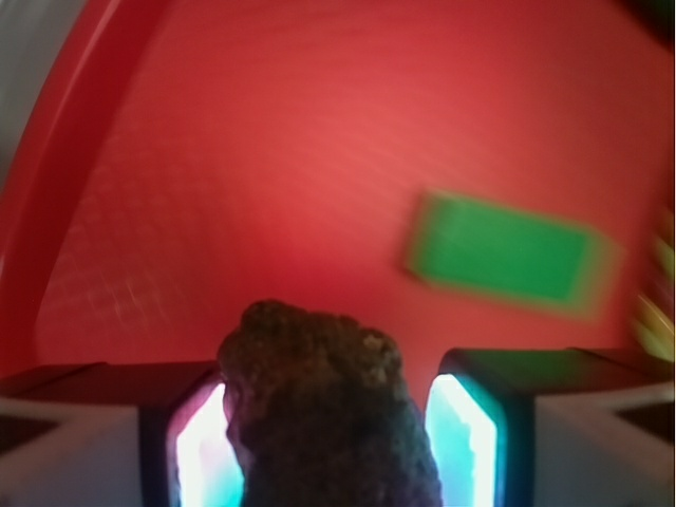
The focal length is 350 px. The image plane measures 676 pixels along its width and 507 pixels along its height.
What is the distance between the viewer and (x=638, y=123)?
5.30 inches

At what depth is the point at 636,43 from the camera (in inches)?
5.07

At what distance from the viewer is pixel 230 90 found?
125mm

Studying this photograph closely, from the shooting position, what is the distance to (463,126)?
0.13 meters

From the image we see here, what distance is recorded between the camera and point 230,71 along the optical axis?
4.88 inches

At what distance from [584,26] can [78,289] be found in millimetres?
229

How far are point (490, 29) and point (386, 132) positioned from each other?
0.06 meters

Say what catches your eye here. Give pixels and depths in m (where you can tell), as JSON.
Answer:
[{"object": "block", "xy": [505, 254], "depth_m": 0.127}, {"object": "rock", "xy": [321, 413]}]

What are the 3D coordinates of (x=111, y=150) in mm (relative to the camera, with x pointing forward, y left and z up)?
(125, 77, 40)

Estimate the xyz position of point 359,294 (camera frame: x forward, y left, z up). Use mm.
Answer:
(139, -15, -14)

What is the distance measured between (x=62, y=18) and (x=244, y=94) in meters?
0.08

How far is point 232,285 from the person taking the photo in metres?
0.14

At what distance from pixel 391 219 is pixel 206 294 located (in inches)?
3.07

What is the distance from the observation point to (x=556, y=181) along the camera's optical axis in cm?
13.7

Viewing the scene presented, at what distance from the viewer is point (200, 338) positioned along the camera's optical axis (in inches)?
5.44
